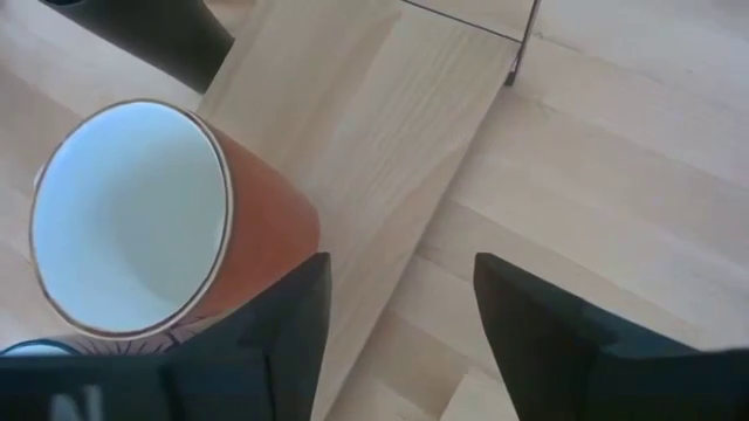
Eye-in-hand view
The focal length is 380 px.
### How far is the reddish-brown mug at x=153, y=222 beyond where the jaws currently end, along the gripper axis, in centimetres?
Roughly 4.5 cm

### Say whether the reddish-brown mug at x=153, y=222 is left of the gripper.
Yes

